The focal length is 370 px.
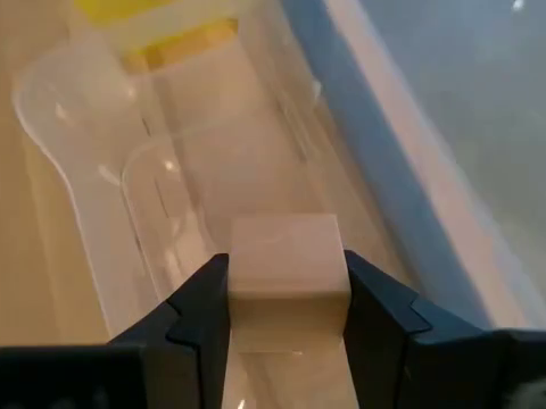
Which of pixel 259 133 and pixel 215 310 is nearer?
pixel 215 310

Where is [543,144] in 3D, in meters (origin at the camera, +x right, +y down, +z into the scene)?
(0.155, -0.034, 0.223)

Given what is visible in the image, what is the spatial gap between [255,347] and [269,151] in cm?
13.8

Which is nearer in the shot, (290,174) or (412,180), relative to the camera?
(412,180)

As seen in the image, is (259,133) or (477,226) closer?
(477,226)

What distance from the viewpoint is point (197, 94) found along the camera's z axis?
228 mm

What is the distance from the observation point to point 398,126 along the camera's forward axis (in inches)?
7.99

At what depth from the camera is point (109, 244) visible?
0.201m

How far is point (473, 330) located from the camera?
0.212 feet

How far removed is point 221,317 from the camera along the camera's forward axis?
83 millimetres

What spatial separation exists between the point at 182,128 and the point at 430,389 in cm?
19.8

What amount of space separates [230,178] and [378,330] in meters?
0.154

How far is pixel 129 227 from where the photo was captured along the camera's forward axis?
204 mm

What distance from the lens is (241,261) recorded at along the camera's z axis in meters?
0.092

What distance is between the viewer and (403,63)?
0.770 ft

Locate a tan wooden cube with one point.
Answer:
(286, 260)

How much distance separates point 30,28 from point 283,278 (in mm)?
265

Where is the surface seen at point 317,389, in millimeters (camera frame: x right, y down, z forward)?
(22, 93, 186)
